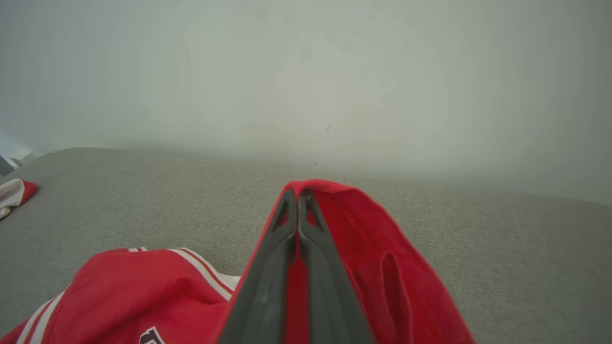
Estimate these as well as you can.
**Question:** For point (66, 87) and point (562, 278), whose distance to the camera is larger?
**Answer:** Point (66, 87).

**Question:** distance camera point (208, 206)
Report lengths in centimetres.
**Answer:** 26.0 centimeters.

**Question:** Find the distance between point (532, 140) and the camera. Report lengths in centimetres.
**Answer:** 34.4 centimeters.

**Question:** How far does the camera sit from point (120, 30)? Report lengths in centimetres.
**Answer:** 38.3 centimeters.

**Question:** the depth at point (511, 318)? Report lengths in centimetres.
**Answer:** 17.5 centimeters.

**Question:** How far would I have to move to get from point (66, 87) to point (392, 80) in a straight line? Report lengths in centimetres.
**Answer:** 68.7 centimeters.

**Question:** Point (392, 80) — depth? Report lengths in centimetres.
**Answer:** 34.0 centimeters.

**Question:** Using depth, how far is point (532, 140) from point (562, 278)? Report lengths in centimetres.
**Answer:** 24.1 centimeters.

